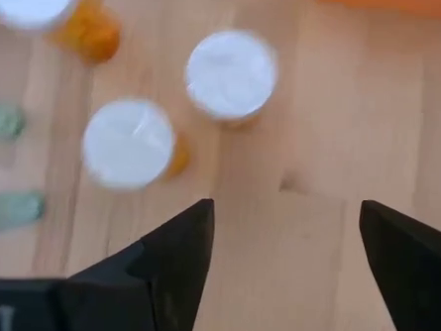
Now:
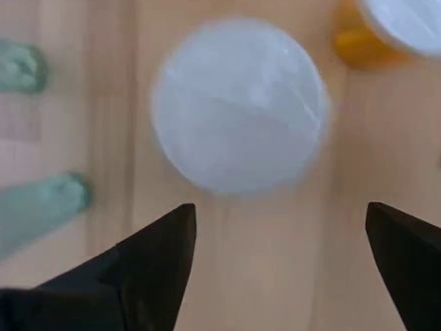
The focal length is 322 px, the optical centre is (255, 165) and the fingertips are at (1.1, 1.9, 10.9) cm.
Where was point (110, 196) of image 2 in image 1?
[58, 208]
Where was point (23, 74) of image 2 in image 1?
[7, 125]
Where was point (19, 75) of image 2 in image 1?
[4, 125]
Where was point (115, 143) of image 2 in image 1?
[66, 170]
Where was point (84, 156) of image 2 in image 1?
[42, 179]
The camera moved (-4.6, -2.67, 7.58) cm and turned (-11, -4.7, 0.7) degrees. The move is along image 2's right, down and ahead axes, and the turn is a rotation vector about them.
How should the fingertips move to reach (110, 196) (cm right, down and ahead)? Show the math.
Match in image 1: (58, 208)
Lens distortion: small
Corrected for the turn = (58, 208) rotated by (11, 4.7, -0.7) degrees = (94, 147)
Shift in y = 147 - 196 = -49 px
Pixels from centre = 147 - 165 = -18 px
Depth = (focal length * move down - pixels from centre * move ahead) / shift = (322 * (-2.67) - (-18) * 7.58) / (-49) = (-859.74 - (-136.44)) / (-49) = -723.3 / (-49) = 14.8 cm
Right of the camera = (x - centre x) * depth / focal length = (110 - 255) * 14.8 / 322 = -6.7 cm
Down from the camera = (y - centre y) * depth / focal length = (196 - 165) * 14.8 / 322 = 1.4 cm
Offset = (right, down, depth) - fingertips = (-6.7, 1.4, 14.8) - (1.1, 1.9, 10.9) = (-7.8, -0.5, 3.9) cm
Is that point where the fingertips would close? no
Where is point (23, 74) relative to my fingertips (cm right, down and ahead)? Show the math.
Match in image 1: (7, 125)
Lens distortion: small, but the shift is too small to rely on once the turn is undone
Depth: about 13.9 cm
Right of the camera: about -10.2 cm
Down from the camera: about -4.0 cm
Offset = (right, down, depth) - fingertips = (-10.2, -4.0, 13.9) - (1.1, 1.9, 10.9) = (-11.3, -5.9, 3.0) cm
Is that point where the fingertips would close? no
